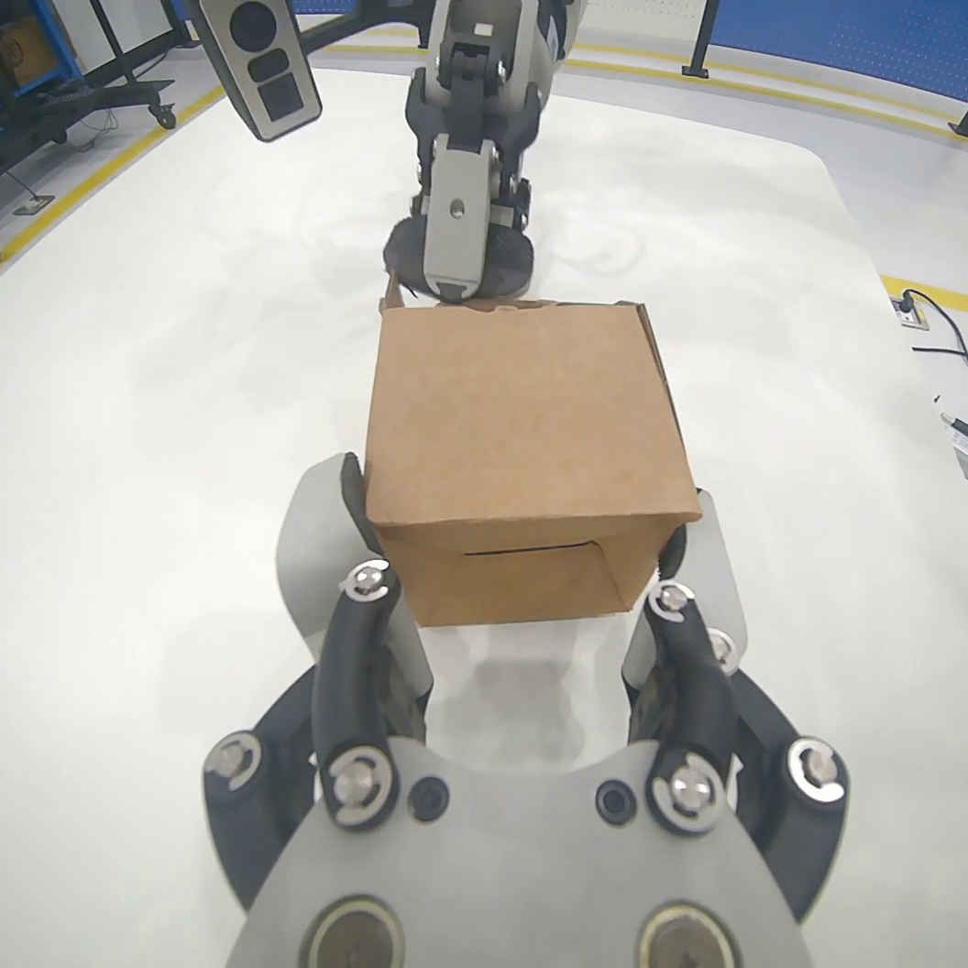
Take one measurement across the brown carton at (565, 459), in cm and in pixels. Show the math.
Real size ~ 7.9 cm
Opposite edges: (365, 470), (686, 453)
Size in pixels = sqrt((686 - 365)**2 + (470 - 453)**2) = 321 px
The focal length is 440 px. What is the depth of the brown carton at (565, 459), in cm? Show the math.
Depth = focal length * real size / size in pixels = 440 * 7.9 / 321 = 10.8 cm
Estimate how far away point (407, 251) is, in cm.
16.8
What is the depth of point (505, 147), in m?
0.156
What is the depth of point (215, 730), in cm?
14.4
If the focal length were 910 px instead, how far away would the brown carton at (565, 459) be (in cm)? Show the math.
Depth = focal length * real size / size in pixels = 910 * 7.9 / 321 = 22.4 cm
